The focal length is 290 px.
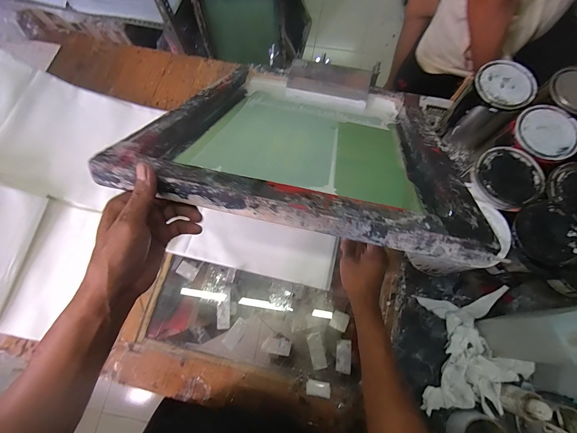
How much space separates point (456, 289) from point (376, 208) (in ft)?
1.298

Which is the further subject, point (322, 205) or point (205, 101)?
point (205, 101)

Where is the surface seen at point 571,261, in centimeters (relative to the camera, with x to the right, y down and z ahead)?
(42.3, 6.7, 42.6)

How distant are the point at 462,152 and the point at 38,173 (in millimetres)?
893

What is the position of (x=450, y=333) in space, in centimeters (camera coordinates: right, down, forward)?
(30.1, 21.8, 53.1)

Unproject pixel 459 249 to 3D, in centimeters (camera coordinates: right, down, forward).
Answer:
(16.3, 3.1, 27.1)

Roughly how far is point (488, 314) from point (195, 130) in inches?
24.25

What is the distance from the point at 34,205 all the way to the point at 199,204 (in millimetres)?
467

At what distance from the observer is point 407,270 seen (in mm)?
574

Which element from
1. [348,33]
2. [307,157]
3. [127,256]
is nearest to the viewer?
[127,256]

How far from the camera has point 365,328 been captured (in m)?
0.425

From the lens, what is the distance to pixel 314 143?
17.57 inches

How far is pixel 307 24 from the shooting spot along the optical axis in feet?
5.384

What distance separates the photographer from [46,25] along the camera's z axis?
1.732 metres

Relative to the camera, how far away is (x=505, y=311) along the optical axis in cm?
55.8

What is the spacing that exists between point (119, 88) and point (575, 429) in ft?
3.759

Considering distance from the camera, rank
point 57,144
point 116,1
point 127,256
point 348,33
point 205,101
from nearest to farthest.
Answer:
point 127,256 < point 205,101 < point 57,144 < point 116,1 < point 348,33

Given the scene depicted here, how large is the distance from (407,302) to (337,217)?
372 millimetres

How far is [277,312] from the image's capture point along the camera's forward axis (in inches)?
21.95

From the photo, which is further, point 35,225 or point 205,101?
point 35,225

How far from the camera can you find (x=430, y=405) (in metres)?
0.499

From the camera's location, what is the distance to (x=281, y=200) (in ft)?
0.912

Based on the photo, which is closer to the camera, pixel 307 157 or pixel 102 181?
pixel 102 181
